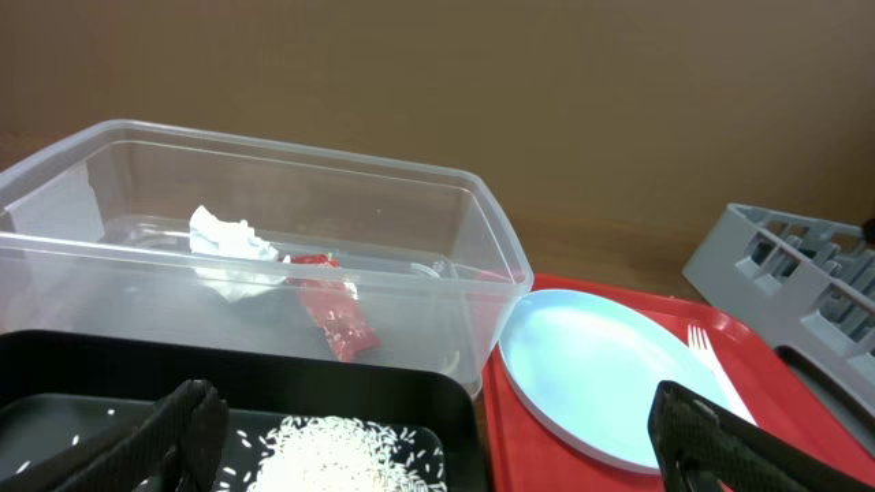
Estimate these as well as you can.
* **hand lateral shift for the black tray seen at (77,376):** 0.20 meters left
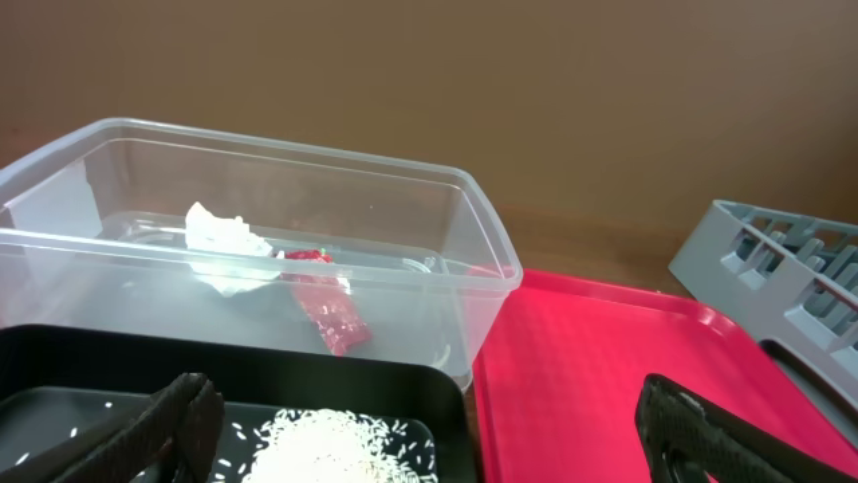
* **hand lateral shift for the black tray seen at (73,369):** 0.20 meters left
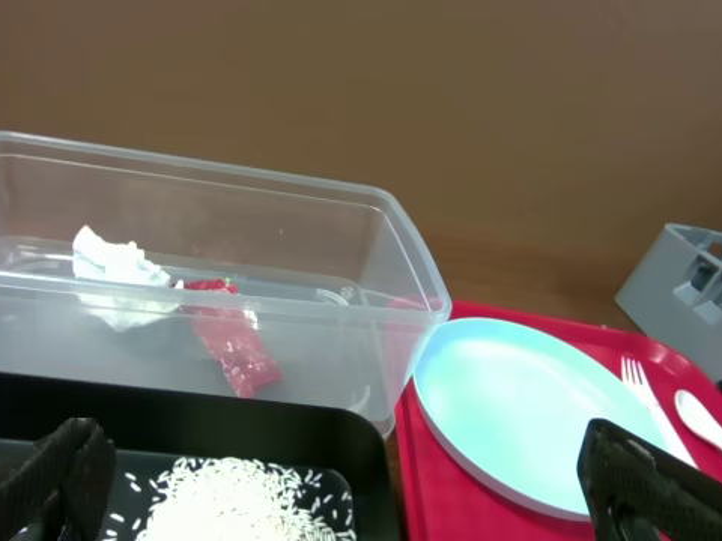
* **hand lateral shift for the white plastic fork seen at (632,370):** 0.26 meters right
